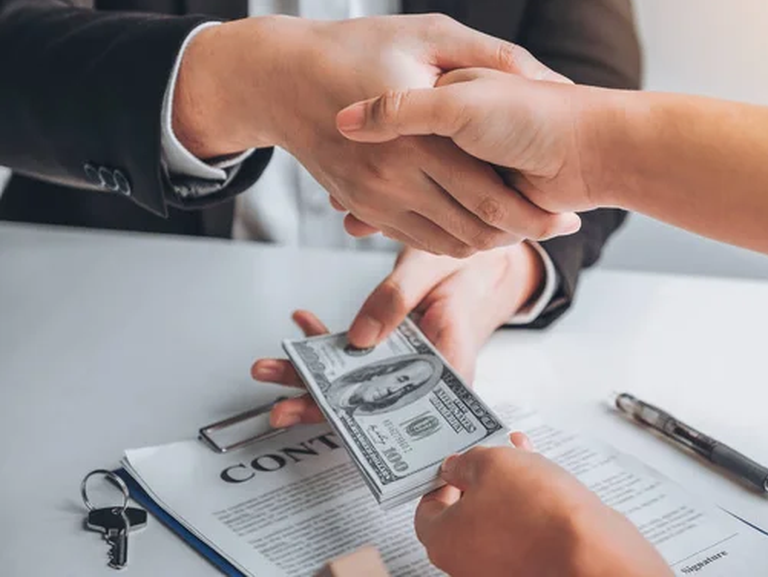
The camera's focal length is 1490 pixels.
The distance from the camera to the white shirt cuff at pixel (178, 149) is 94.1 centimeters.
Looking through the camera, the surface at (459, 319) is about 91.6 centimeters away.
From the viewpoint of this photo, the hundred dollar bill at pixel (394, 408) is 82.3 centimeters away.
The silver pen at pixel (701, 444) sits 82.5 centimeters from the camera.
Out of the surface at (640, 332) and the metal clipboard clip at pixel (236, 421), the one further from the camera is the surface at (640, 332).
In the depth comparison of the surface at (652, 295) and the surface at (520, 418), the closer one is the surface at (520, 418).
